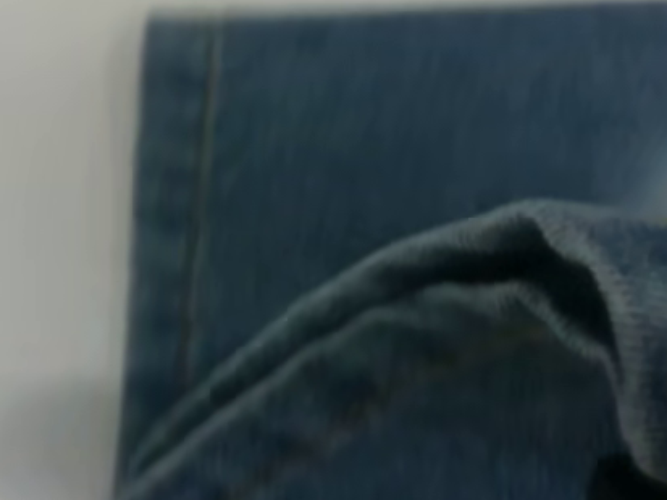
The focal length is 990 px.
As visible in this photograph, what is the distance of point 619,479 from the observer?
11.9 cm

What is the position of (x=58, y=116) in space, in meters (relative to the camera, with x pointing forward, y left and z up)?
(0.232, 0.064, 0.031)

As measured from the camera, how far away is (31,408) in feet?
0.676

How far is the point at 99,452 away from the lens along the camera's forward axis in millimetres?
205

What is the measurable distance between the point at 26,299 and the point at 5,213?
0.021 metres

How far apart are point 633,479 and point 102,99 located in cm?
16.1

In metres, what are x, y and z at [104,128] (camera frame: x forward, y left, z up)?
(0.232, 0.054, 0.029)

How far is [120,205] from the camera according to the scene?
0.226m

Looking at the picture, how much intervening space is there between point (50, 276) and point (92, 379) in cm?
2.5

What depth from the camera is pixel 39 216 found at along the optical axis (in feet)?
0.728

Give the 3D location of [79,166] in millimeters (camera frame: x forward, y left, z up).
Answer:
(228, 58, 19)

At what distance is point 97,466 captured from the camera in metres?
0.204

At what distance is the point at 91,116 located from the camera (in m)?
0.233

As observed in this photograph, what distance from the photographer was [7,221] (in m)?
0.220

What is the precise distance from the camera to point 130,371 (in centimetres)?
21.2
